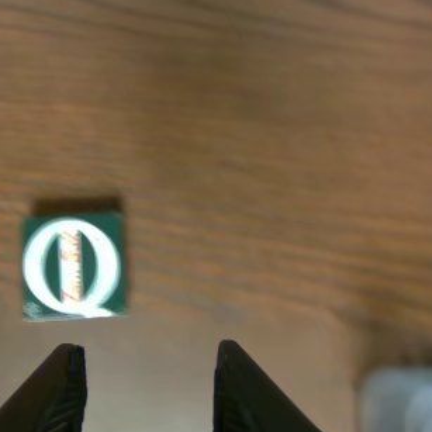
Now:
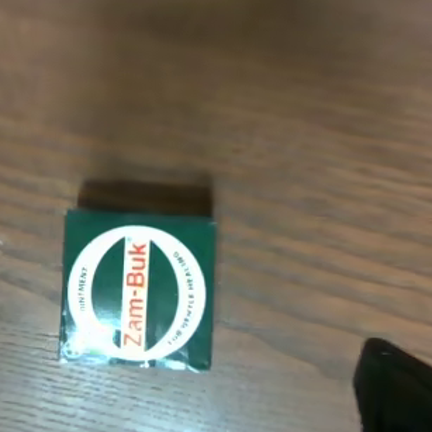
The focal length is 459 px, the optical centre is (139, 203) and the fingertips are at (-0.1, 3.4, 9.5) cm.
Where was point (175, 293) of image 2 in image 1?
[97, 263]
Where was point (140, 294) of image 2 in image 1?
[77, 267]
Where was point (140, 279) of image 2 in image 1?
[77, 257]
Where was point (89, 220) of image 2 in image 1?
[38, 223]
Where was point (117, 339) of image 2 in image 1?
[60, 297]
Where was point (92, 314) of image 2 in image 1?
[43, 283]
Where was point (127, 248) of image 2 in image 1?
[65, 237]
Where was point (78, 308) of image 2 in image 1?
[32, 281]
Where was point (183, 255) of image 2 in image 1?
[100, 238]
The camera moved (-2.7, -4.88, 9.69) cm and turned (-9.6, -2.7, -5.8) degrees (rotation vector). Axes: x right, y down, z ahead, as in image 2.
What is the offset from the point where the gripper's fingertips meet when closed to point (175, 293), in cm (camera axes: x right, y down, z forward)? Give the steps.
Same point in image 1: (97, 263)
Lens distortion: small
Corrected for the turn = (97, 263) rotated by (9.6, 2.7, 5.8) degrees = (117, 182)
Disparity in y = 182 - 293 = -111 px
Pixels from centre = 182 - 203 = -21 px
Depth = (focal length · move down - pixels from centre · move ahead) / disparity = (459 · (-4.88) - (-21) · 9.69) / (-111) = (-2239.92 - (-203.49)) / (-111) = -2036.43 / (-111) = 18.3 cm
Right of the camera = (x - centre x) · depth / focal length = (175 - 139) · 18.3 / 459 = 1.4 cm
Down from the camera = (y - centre y) · depth / focal length = (293 - 203) · 18.3 / 459 = 3.6 cm
From the fingertips = (right, down, depth) - fingertips = (1.4, 3.6, 18.3) - (-0.1, 3.4, 9.5) = (1.5, 0.2, 8.8) cm
Is that point where the fingertips would close? no
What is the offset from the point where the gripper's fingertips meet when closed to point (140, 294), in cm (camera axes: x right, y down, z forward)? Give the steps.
Same point in image 1: (77, 267)
Lens distortion: small
Corrected for the turn = (77, 267) rotated by (9.6, 2.7, 5.8) degrees = (97, 184)
Disparity in y = 184 - 294 = -110 px
Pixels from centre = 184 - 203 = -19 px
Depth = (focal length · move down - pixels from centre · move ahead) / disparity = (459 · (-4.88) - (-19) · 9.69) / (-110) = (-2239.92 - (-184.11)) / (-110) = -2055.81 / (-110) = 18.7 cm
Right of the camera = (x - centre x) · depth / focal length = (140 - 139) · 18.7 / 459 = 0.0 cm
Down from the camera = (y - centre y) · depth / focal length = (294 - 203) · 18.7 / 459 = 3.7 cm
From the fingertips = (right, down, depth) - fingertips = (0.0, 3.7, 18.7) - (-0.1, 3.4, 9.5) = (0.1, 0.3, 9.2) cm
Is that point where the fingertips would close? no
